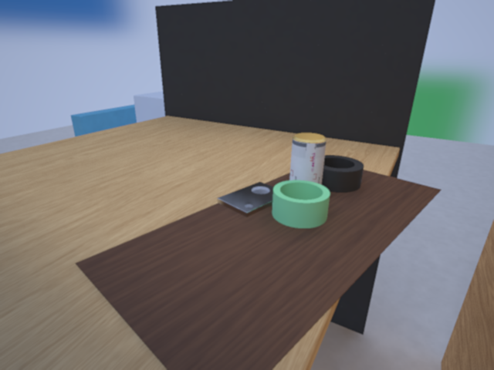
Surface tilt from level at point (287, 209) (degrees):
90
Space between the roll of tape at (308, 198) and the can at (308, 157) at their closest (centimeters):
1.8
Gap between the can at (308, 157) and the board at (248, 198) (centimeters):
1.0
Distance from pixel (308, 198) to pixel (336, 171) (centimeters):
10.2
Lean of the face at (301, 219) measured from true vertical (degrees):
0
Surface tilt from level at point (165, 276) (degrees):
0
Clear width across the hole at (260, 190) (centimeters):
3.8
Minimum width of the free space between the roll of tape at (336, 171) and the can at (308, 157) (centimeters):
0.7
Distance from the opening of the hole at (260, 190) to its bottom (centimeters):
0.7
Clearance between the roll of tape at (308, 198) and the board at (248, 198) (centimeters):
0.9
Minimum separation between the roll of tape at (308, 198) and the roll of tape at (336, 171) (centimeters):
8.0
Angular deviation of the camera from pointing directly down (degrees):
67
